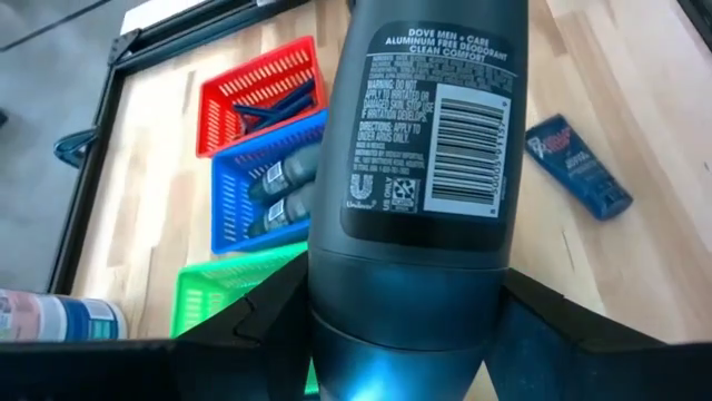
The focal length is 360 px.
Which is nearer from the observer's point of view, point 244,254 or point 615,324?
point 615,324

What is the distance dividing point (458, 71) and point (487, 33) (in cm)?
1.0

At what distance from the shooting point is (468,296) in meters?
0.07

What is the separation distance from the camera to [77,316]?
378 millimetres

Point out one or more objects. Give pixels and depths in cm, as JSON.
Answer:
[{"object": "navy tube", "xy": [579, 167], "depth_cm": 29.3}, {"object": "wooden table", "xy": [668, 100], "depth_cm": 31.7}, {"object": "dark grey deodorant bottle", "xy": [428, 167], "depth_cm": 7.1}]

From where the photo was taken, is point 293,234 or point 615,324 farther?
point 293,234

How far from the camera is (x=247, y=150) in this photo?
0.40m

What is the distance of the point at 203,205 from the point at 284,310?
0.46 metres

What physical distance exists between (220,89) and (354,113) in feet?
1.44

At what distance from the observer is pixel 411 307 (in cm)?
7.2

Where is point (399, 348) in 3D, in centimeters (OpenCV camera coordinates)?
(0.8, 2.9, 7.3)

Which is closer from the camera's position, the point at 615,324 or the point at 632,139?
the point at 615,324

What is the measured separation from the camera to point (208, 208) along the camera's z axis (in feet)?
1.58

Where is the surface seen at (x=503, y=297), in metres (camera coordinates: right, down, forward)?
(0.032, 0.021, 0.080)

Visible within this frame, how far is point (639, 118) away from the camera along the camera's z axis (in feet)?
1.04

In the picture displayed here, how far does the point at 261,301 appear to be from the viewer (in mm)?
73

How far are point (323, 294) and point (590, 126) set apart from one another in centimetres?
34.6

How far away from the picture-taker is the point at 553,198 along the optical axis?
1.047 ft
